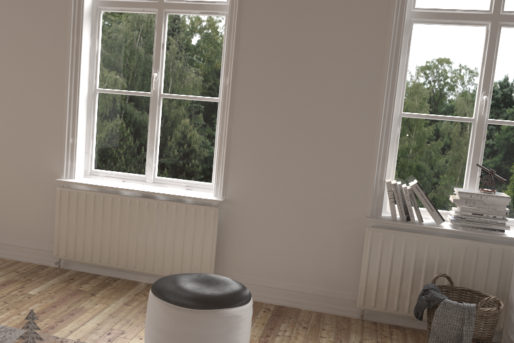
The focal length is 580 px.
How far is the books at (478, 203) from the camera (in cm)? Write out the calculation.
Opposite edges: (449, 200), (506, 208)
Physical size ≈ 35.2 cm
Size in the image = √((506 − 449)² + (208 − 200)²) = 58 px
Distance = focal length × physical size / size in the image = 580 × 35.2 / 58 = 352.0 cm
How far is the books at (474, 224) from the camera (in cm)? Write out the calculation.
Opposite edges: (449, 220), (510, 227)
Physical size ≈ 37.5 cm
Size in the image = √((510 − 449)² + (227 − 220)²) = 61 px
Distance = focal length × physical size / size in the image = 580 × 37.5 / 61 = 356.6 cm
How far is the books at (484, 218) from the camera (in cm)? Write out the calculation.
Opposite edges: (456, 216), (506, 220)
Physical size ≈ 30.8 cm
Size in the image = √((506 − 456)² + (220 − 216)²) = 50 px
Distance = focal length × physical size / size in the image = 580 × 30.8 / 50 = 357.3 cm
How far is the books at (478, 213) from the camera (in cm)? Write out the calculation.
Opposite edges: (451, 210), (506, 215)
Physical size ≈ 34.0 cm
Size in the image = √((506 − 451)² + (215 − 210)²) = 55 px
Distance = focal length × physical size / size in the image = 580 × 34.0 / 55 = 358.5 cm
